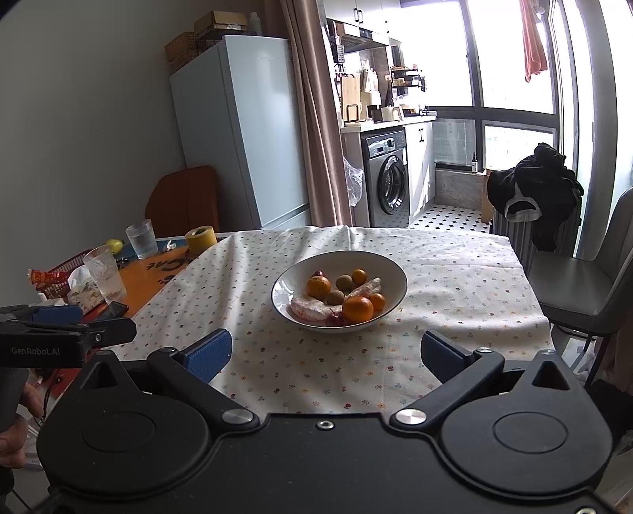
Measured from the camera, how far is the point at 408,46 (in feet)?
7.563

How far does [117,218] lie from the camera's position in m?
1.165

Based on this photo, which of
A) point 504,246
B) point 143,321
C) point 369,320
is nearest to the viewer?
point 369,320

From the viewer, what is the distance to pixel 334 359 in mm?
358

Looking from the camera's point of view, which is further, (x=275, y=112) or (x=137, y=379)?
(x=275, y=112)

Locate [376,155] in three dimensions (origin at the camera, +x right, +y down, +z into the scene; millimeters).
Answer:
(330, -679, 1814)

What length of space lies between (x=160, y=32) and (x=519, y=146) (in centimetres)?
292.1

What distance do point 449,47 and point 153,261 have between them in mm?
2945

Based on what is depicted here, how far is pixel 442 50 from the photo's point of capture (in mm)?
2127

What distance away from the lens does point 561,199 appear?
880 millimetres

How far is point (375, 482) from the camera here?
0.039 metres

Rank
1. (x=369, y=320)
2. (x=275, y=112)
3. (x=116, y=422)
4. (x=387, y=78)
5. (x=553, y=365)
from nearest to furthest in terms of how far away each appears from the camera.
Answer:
(x=116, y=422), (x=553, y=365), (x=369, y=320), (x=275, y=112), (x=387, y=78)

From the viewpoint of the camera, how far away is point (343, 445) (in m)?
0.049

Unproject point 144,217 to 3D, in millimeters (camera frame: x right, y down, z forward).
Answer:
(-927, -222, 1296)

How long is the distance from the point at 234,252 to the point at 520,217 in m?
1.127

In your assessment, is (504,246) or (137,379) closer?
(137,379)

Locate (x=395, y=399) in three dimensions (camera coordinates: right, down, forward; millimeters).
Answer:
(76, 153, 292)

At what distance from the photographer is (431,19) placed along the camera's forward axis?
2000 millimetres

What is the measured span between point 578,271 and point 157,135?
2033 mm

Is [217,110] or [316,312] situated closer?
[316,312]

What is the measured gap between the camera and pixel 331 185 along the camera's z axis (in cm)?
145.7

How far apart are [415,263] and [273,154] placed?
92.6 centimetres

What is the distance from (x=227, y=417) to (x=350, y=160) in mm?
1851
